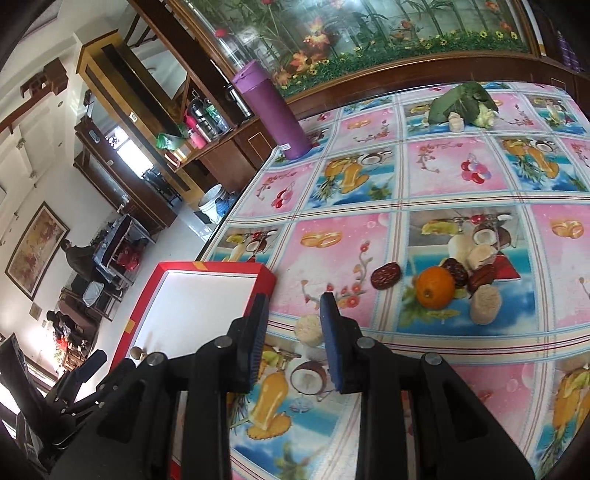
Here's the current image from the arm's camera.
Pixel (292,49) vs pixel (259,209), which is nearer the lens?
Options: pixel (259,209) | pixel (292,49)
pixel (259,209)
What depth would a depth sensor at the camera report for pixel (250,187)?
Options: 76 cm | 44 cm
44 cm
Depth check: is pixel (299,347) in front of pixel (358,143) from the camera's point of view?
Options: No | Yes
Yes
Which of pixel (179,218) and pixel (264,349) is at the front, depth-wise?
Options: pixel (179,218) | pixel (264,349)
pixel (264,349)
